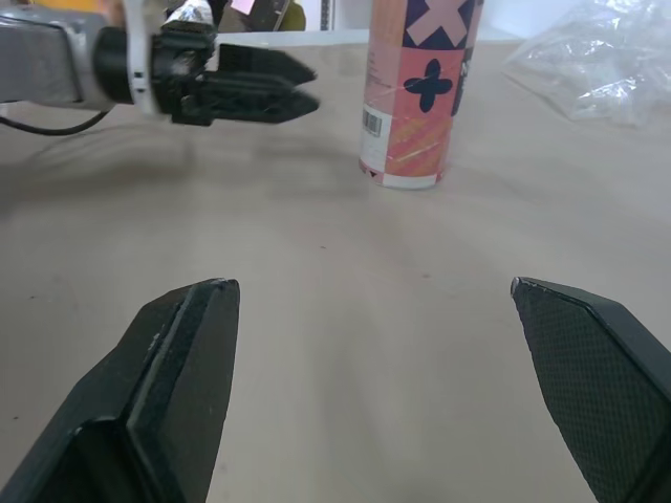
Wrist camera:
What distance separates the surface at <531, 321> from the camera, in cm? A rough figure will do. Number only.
9

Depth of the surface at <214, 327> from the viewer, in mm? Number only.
78

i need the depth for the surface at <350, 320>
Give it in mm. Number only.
189

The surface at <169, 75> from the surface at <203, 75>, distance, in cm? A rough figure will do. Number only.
2

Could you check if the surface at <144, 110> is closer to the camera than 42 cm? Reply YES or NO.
YES

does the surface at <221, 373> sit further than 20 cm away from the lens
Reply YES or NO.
NO

